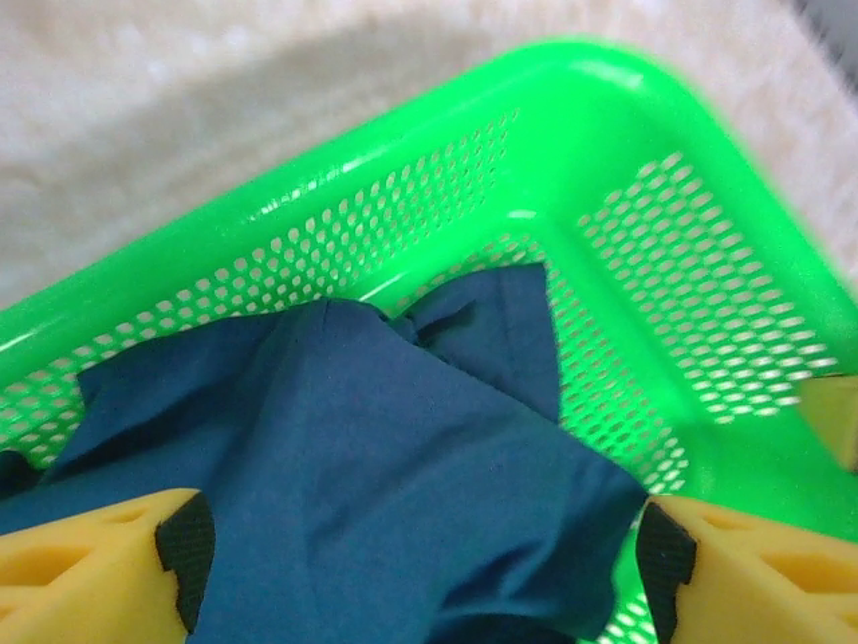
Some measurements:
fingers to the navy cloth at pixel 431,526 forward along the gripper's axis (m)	0.096
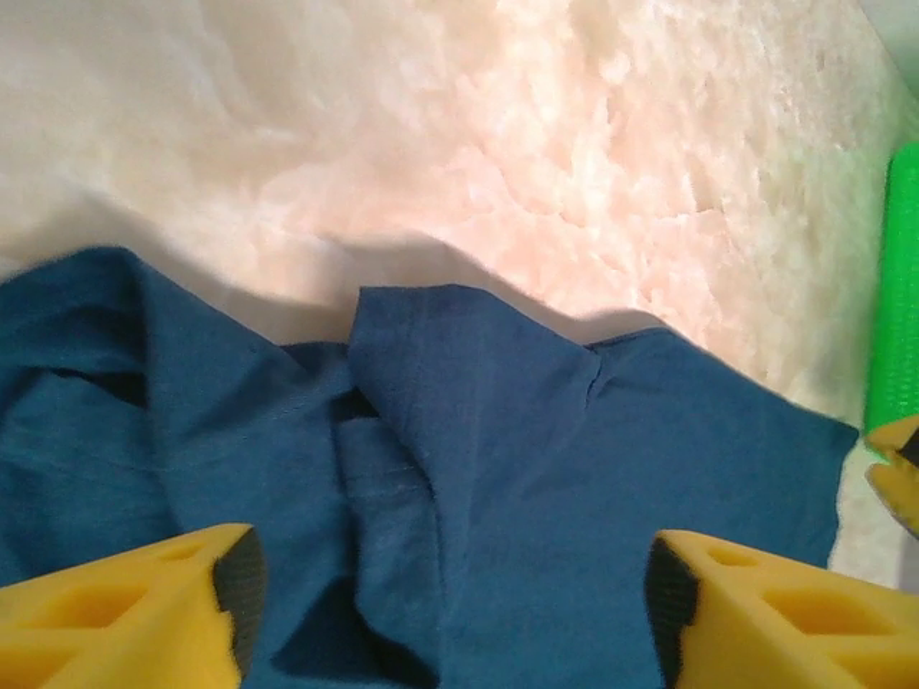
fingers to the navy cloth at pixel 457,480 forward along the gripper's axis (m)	0.085
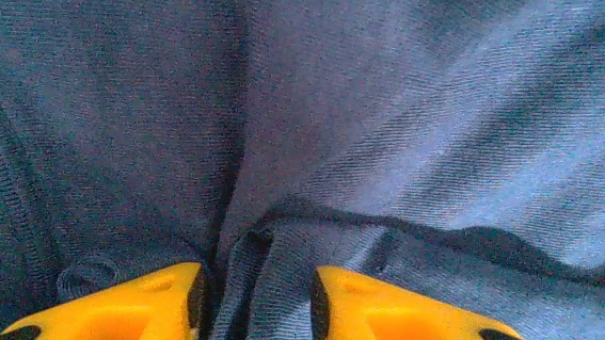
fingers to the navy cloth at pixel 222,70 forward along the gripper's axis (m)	0.009
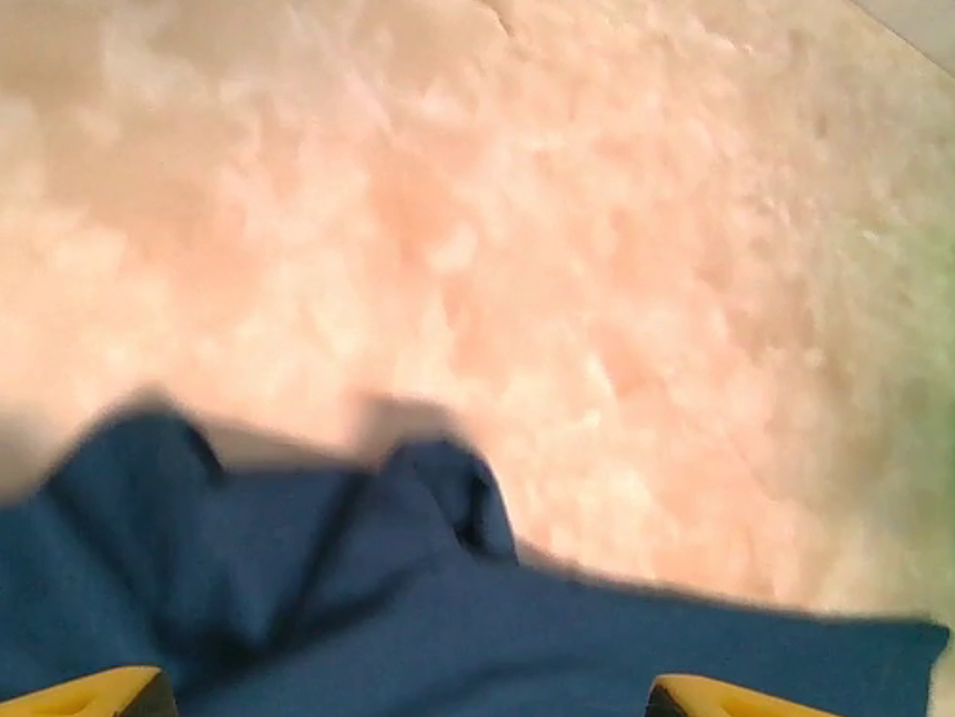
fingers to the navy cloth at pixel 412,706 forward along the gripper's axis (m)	0.135
